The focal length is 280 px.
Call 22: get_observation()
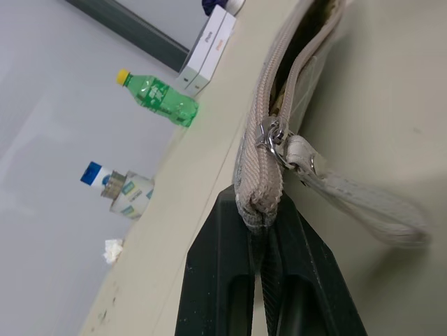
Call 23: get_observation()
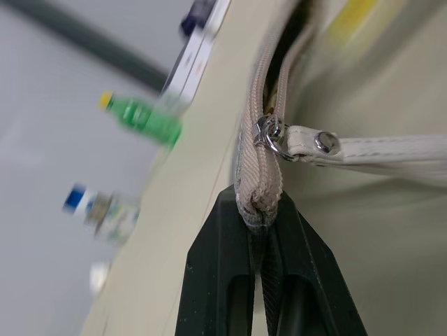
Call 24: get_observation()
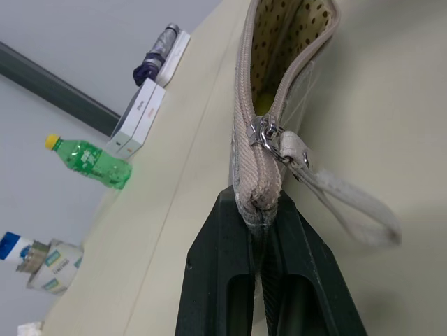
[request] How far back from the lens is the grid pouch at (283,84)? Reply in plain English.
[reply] 0.097m, roughly.
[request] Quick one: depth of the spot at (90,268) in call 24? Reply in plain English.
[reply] It's roughly 0.437m from the lens.
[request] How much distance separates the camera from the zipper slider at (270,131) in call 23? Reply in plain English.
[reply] It's roughly 0.074m from the lens.
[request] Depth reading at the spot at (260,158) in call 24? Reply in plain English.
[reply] The depth is 0.072m.
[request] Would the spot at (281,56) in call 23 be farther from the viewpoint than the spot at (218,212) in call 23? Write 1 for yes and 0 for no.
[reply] 1
